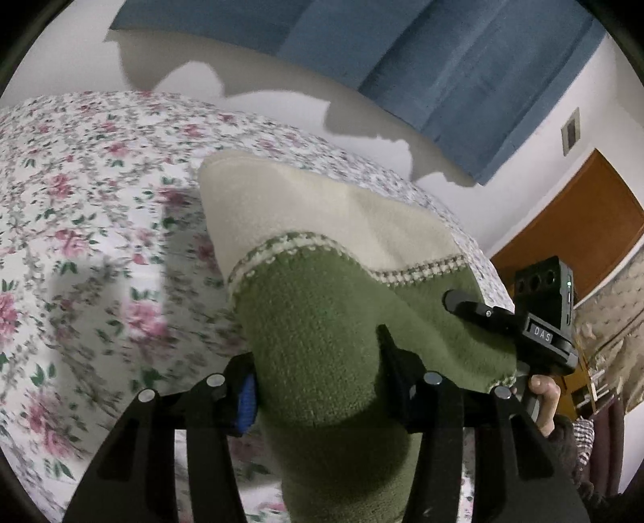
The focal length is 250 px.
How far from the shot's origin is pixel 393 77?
0.44 meters

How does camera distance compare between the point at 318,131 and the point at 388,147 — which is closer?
the point at 318,131

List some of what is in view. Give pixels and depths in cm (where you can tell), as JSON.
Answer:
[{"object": "floral bed", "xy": [81, 201]}, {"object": "wooden door", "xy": [584, 241]}, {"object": "blue curtain", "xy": [443, 80], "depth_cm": 46.5}, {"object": "patterned chair", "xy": [616, 314]}]

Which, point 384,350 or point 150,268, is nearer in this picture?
point 384,350

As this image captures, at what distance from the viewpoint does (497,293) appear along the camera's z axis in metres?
0.64

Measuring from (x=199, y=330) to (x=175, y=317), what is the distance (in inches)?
0.86

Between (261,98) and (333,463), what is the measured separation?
0.67m

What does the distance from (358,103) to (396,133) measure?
19.1 cm

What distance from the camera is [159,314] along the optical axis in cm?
15.6

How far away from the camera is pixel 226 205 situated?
128 millimetres

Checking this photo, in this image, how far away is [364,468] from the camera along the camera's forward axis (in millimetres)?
67

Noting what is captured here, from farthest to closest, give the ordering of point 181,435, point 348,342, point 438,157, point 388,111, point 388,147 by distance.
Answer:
point 438,157, point 388,147, point 388,111, point 181,435, point 348,342

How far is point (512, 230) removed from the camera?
1.80 metres

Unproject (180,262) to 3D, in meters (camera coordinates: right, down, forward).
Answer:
(-0.127, -0.007, 0.191)

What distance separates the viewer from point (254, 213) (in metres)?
0.12

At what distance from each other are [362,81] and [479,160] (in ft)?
2.05

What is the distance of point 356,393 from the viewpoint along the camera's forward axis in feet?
0.26

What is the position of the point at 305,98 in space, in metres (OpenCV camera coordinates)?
(-0.052, -0.451, 0.532)
